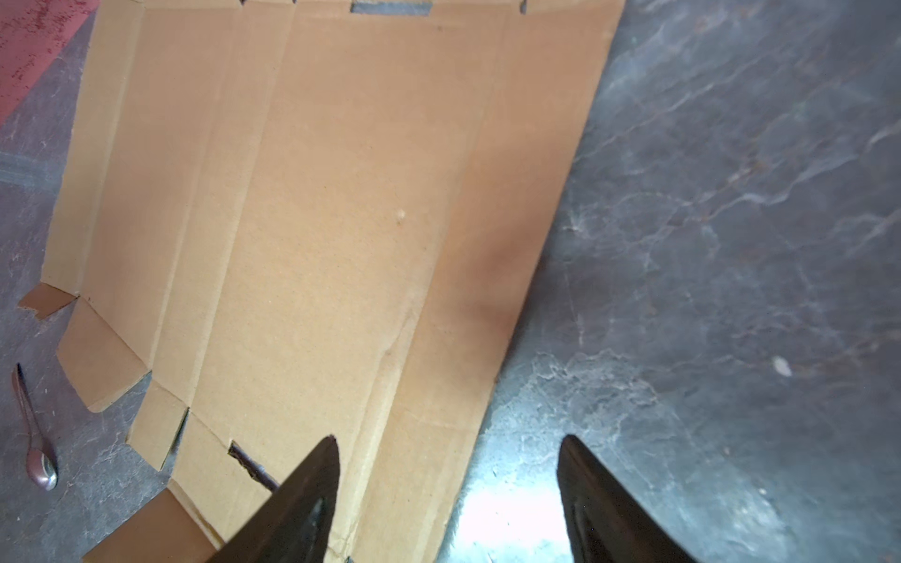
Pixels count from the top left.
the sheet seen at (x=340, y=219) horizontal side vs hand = Left.
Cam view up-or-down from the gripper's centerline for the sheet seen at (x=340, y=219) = Up.
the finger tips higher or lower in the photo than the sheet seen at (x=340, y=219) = Lower.
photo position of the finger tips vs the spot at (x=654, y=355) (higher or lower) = Lower.
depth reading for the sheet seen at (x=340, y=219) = 18.5 cm.
